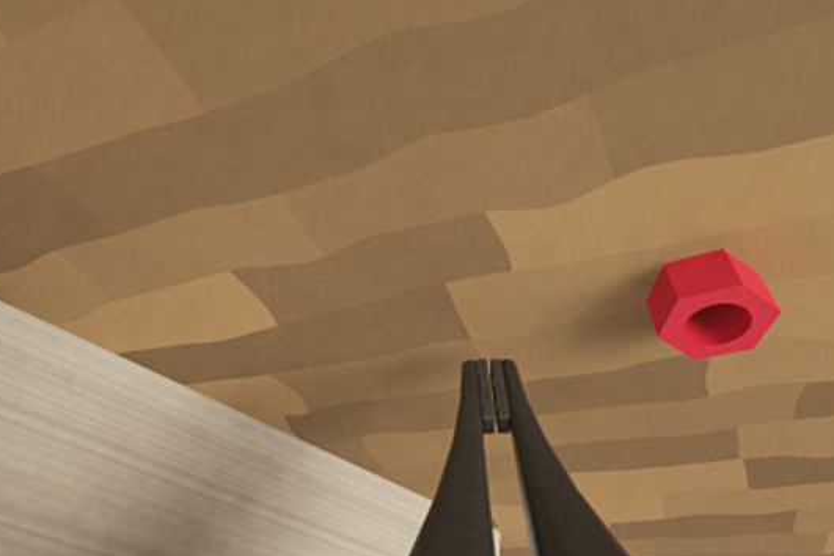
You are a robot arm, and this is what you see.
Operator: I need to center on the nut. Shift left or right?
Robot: right
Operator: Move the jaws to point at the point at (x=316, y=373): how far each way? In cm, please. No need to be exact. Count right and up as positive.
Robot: (-4, -1)
